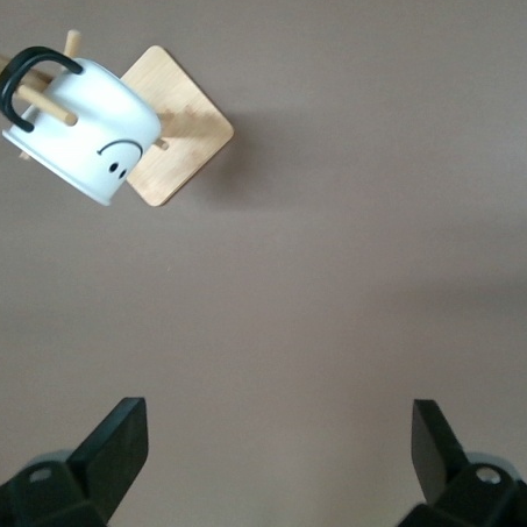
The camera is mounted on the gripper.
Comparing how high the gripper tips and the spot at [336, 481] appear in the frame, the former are higher.
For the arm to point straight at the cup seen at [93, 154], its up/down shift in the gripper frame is 12 cm up.
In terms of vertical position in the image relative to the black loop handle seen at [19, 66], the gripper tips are further down.
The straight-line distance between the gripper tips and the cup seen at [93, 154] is 27 cm.
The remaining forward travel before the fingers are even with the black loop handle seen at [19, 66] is 16 cm.
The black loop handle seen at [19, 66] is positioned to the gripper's left.
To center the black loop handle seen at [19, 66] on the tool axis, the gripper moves 19 cm left and 18 cm up.
